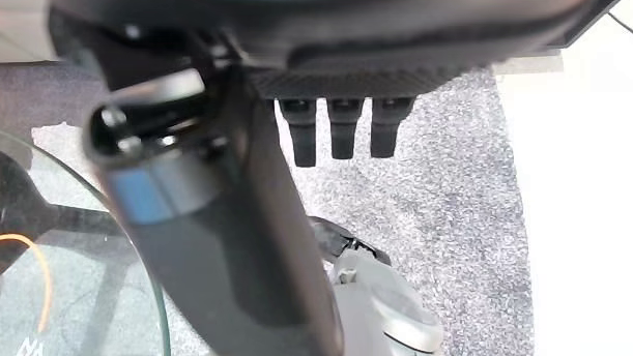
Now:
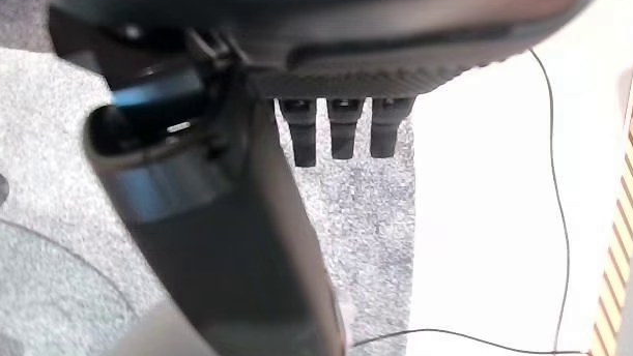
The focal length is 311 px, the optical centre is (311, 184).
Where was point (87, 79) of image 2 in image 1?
hidden
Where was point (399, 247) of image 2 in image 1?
[511, 274]
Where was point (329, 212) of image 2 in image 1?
[427, 240]
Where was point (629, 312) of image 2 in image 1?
out of view
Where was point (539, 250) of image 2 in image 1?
out of view
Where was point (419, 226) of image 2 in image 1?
[532, 249]
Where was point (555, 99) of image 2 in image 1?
out of view
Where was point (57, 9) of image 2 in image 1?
on the gripper
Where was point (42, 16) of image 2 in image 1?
hidden
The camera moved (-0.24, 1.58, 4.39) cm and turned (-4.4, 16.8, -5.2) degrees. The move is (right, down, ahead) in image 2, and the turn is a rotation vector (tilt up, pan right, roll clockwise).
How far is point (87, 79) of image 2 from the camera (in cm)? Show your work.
In image 1: hidden, so can't triangulate
Estimated depth ≈ 51.0 cm
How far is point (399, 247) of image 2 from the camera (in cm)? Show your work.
In image 1: (511, 274)
Lens distortion: small
With the camera's turn undone = (511, 274) rotated by (4.4, -16.8, 5.2) degrees = (391, 251)
Shift in x = 391 − 399 = -8 px, too small to triangulate
Estimated depth ≈ 59.1 cm
